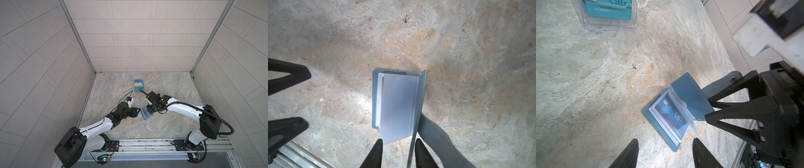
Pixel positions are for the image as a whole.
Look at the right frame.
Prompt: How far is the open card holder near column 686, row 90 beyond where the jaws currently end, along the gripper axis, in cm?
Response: About 10.2 centimetres

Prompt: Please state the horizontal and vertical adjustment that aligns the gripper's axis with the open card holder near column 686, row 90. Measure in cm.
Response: Right by 4.4 centimetres, up by 0.4 centimetres

